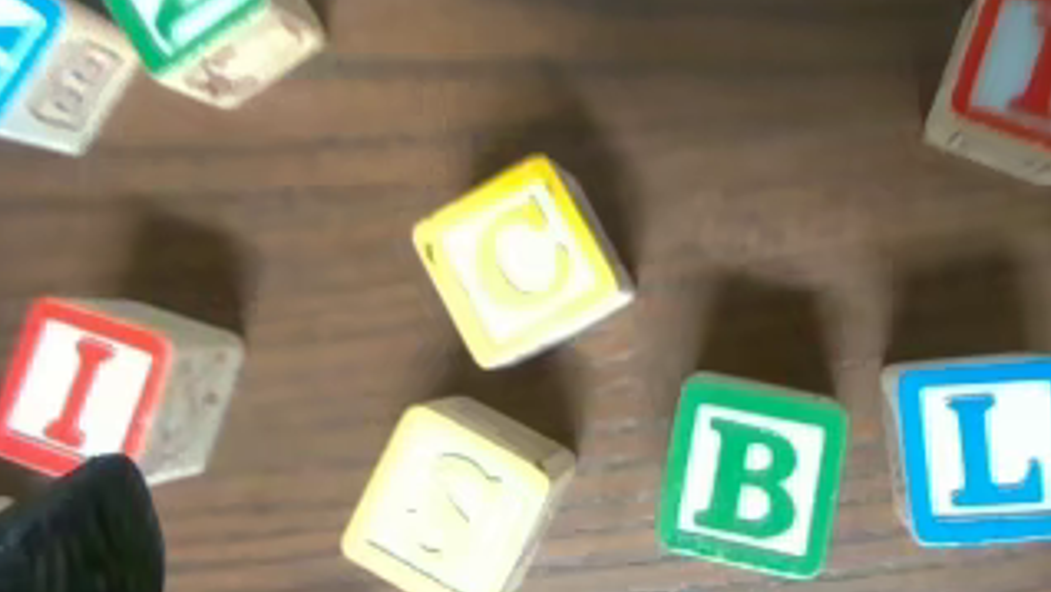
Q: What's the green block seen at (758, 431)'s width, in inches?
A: Roughly 1.2 inches.
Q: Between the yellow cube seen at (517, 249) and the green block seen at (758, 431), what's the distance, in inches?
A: Roughly 2.2 inches.
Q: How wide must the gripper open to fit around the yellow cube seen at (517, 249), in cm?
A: Roughly 3.1 centimetres.
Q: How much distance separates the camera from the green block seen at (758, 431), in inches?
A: Roughly 7.5 inches.
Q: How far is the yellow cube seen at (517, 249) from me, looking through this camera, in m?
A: Roughly 0.201 metres.
